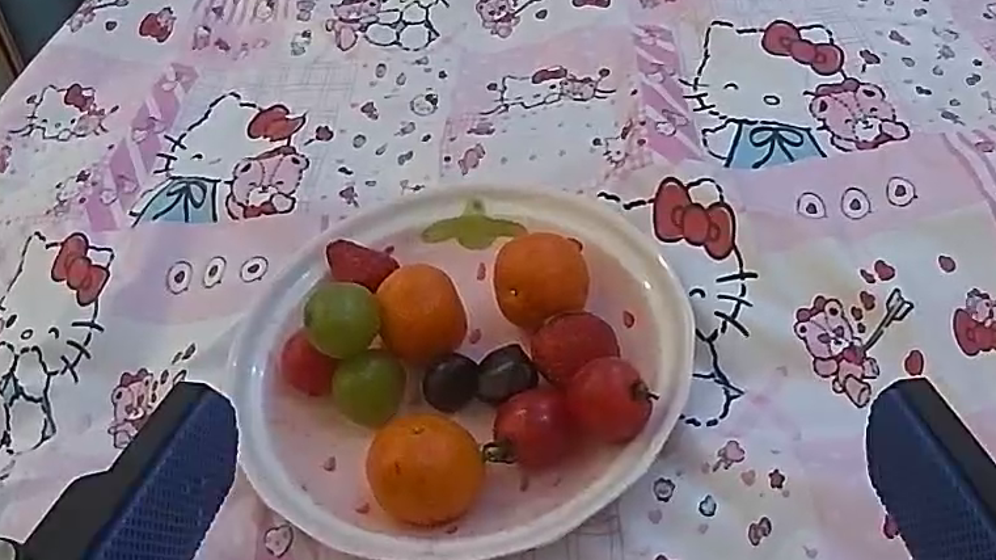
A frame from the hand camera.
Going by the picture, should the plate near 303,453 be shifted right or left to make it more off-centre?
Left
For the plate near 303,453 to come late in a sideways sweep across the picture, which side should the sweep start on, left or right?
Right
